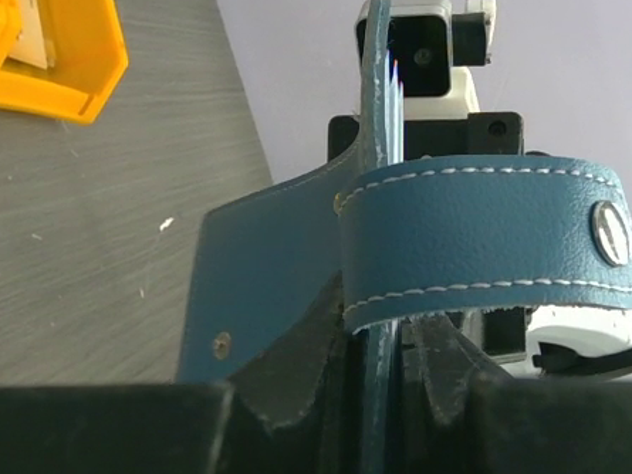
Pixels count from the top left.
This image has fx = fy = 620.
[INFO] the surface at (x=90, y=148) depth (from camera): 23.3in.
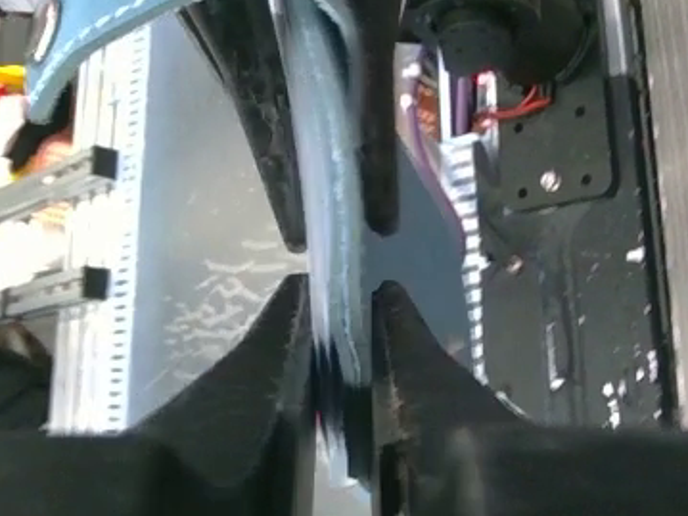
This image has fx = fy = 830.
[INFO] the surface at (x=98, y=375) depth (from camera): 29.8in.
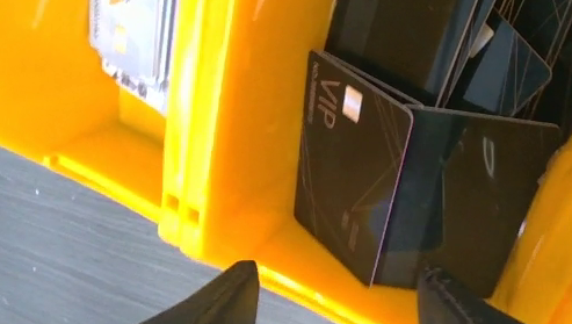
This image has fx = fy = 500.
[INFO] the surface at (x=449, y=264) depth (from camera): 7.6in.
